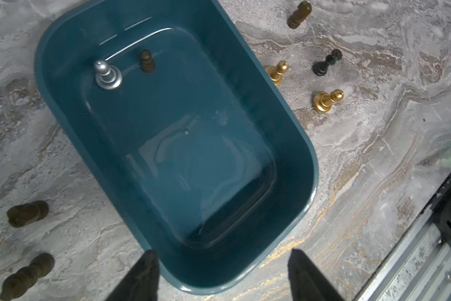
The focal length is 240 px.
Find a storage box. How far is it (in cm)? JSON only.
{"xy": [309, 150], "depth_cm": 21.4}
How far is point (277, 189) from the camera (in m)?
0.254
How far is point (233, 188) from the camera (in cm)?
25.6
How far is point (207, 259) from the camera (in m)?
0.221
